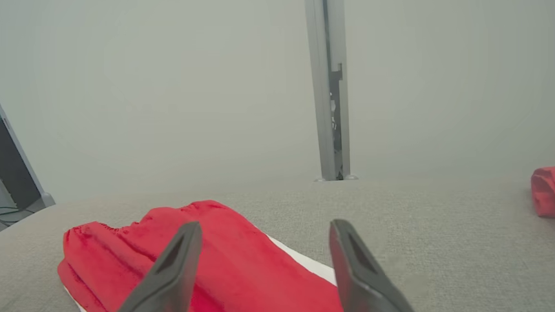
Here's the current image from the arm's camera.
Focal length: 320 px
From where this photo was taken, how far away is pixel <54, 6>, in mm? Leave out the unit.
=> 792
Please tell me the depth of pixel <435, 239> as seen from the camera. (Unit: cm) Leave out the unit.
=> 29.4
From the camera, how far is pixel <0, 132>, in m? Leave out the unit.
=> 1.581
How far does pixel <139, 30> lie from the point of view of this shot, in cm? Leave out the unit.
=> 76.8
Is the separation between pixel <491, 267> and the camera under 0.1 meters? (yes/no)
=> No.
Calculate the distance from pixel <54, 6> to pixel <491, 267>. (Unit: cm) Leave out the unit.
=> 100.2
